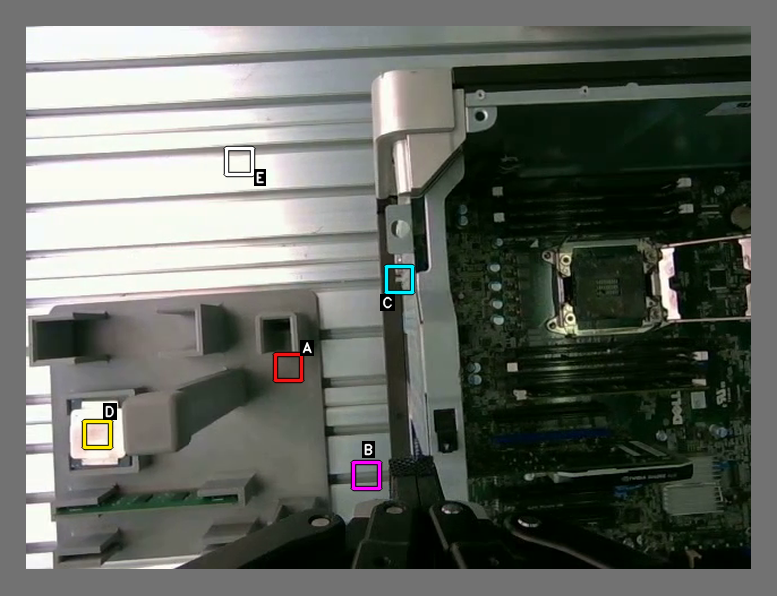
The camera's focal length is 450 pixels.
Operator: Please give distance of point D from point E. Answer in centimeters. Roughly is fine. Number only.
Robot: 25
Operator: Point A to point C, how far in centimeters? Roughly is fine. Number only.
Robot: 12
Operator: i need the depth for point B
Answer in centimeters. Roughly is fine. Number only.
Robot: 37
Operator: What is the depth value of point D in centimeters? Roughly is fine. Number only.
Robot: 34
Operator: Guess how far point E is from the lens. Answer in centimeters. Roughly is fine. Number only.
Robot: 38
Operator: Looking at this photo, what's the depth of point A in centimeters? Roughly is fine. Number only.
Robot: 37
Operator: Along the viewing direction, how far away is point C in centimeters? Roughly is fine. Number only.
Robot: 35
